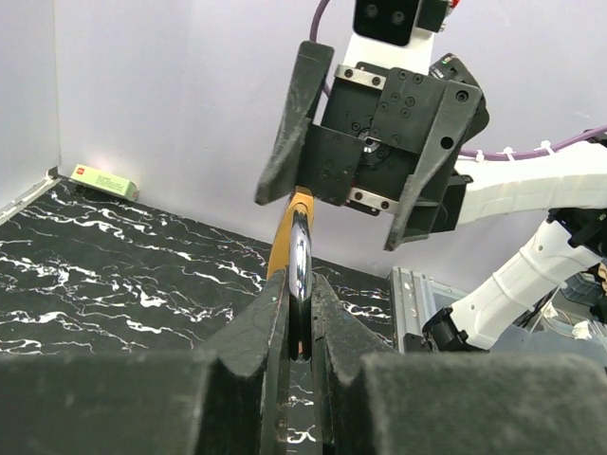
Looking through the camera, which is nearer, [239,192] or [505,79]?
[505,79]

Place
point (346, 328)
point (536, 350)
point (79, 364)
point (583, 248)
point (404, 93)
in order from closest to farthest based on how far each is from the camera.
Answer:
point (79, 364)
point (346, 328)
point (404, 93)
point (583, 248)
point (536, 350)

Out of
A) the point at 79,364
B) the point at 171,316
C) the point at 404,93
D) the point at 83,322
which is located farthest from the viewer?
the point at 171,316

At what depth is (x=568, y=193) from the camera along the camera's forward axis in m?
0.417

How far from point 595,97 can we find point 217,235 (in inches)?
27.91

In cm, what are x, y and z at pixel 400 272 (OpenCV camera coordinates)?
(21.3, 9.9, 89.7)

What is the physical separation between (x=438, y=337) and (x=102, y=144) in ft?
2.355

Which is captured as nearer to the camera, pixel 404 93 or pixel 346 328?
pixel 346 328

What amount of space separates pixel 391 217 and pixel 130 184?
0.527 m

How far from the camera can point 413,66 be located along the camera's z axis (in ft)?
0.928

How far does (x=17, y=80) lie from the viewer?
2.207 feet

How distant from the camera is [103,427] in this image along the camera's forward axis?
0.029 m

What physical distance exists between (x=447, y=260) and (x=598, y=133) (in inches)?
18.30

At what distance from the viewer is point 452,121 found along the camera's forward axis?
24.7 centimetres

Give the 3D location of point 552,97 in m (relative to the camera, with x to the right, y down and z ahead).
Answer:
(0.411, -0.215, 0.669)

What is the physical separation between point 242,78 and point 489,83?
0.416 metres

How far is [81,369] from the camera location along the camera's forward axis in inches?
1.28

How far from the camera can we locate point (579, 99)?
0.665m

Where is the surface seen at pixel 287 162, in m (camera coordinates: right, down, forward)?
(-0.009, -0.038, 0.242)

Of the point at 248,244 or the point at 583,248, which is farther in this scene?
the point at 248,244

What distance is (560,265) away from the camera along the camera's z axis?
1.568 ft

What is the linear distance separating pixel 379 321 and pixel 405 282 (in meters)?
0.150

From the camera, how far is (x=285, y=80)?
0.707m
